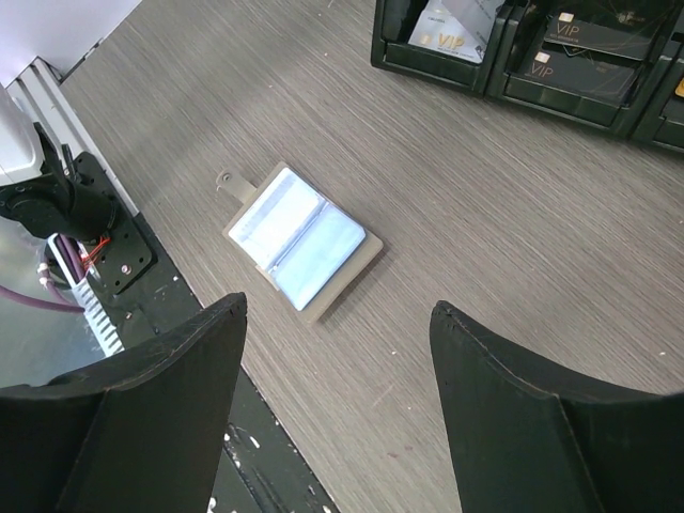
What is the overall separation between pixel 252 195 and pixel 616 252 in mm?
349

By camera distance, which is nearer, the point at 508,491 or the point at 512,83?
the point at 508,491

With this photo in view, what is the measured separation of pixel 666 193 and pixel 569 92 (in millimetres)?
117

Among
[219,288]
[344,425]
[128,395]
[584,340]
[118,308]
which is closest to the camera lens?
[128,395]

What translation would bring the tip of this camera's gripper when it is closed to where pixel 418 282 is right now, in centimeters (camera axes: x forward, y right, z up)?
(23.8, 7.2, -0.7)

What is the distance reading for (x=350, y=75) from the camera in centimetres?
45.5

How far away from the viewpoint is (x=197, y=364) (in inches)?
3.95

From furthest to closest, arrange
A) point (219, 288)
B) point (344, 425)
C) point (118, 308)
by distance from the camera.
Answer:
point (118, 308), point (219, 288), point (344, 425)

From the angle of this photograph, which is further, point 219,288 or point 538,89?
point 219,288

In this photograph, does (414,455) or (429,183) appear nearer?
(414,455)

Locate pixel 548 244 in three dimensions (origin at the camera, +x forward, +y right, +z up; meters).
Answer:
(0.361, 0.178, 0.010)

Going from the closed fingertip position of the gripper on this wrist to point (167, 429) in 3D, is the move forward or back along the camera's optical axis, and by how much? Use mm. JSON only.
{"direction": "back", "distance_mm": 65}

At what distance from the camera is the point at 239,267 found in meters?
0.446

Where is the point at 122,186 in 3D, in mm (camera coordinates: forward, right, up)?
(519, -276, 87)

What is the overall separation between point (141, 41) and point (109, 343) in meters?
0.402

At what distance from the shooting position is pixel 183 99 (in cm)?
51.9

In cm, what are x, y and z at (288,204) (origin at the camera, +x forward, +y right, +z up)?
(43.0, -5.7, 5.3)

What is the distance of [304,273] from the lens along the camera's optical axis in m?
0.396

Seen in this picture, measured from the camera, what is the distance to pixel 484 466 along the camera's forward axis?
0.091 meters

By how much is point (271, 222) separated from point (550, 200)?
0.265 meters

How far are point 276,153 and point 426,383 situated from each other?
0.285 meters

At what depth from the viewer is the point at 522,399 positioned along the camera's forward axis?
7.3 centimetres

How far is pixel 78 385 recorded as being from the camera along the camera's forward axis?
68mm

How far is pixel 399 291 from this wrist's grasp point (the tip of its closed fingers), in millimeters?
248

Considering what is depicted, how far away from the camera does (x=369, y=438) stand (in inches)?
14.65

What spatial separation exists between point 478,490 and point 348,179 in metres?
0.361

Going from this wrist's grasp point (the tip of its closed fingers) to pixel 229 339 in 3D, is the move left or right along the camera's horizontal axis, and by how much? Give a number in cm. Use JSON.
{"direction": "left", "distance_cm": 3.2}
